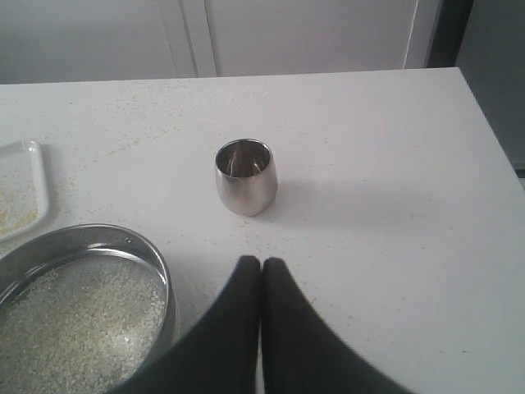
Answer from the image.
If I push the sieve at pixel (88, 308) from its right side, will it move away from the centre or toward the centre of the photo?

away from the centre

Which appears later when sweeping across the photo from left to right, the small steel cup at pixel (244, 166) or the sieve at pixel (88, 308)?

the small steel cup

